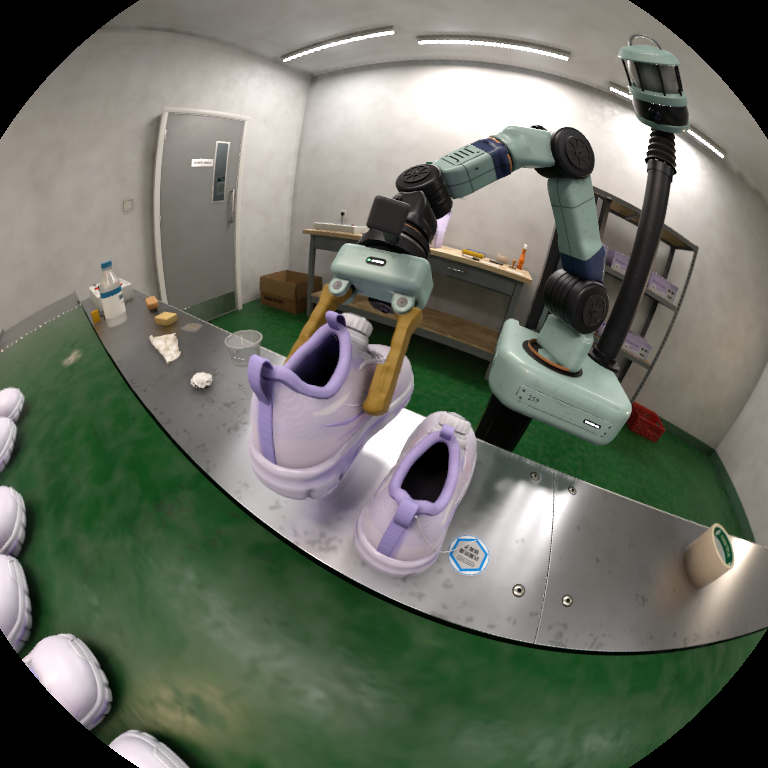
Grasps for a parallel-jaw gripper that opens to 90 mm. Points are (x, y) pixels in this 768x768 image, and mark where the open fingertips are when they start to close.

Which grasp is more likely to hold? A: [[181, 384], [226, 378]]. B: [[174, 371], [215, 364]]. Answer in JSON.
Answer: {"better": "A", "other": "misses"}

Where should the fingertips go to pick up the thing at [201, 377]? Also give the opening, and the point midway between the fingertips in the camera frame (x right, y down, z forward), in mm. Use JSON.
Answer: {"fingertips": [[186, 390], [218, 379]], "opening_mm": 57, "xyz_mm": [-291, 1, 375]}

